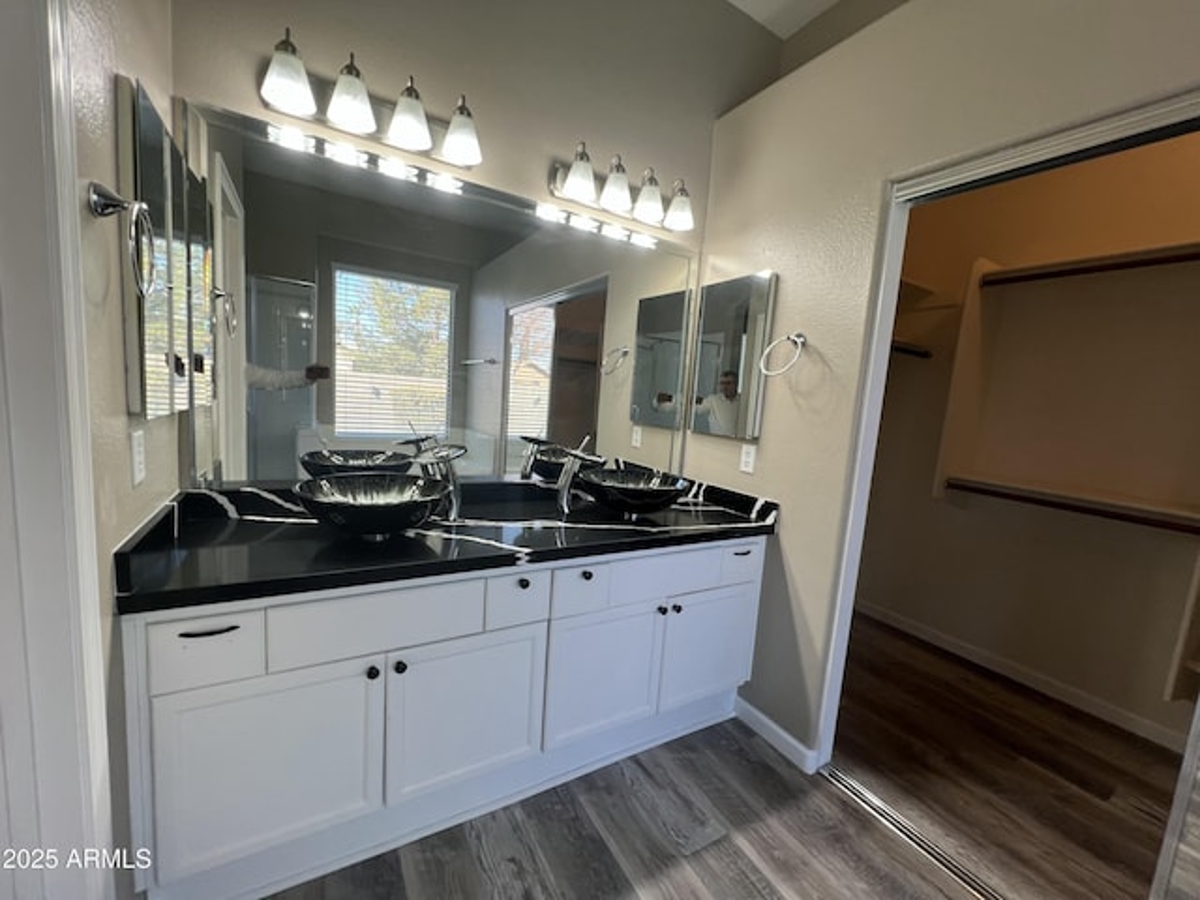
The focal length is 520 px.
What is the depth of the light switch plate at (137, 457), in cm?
116.8
